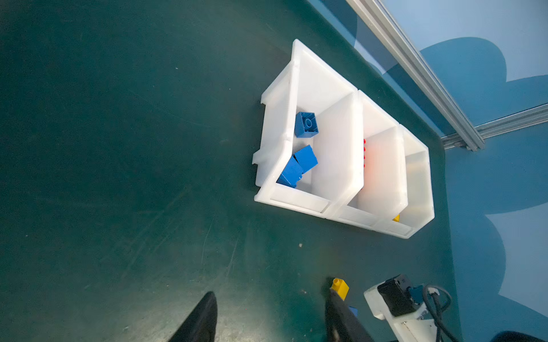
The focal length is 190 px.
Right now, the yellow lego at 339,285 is 0.242 metres from the gripper tips.
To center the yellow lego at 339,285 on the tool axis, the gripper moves 0.106 metres right and 0.173 metres down.
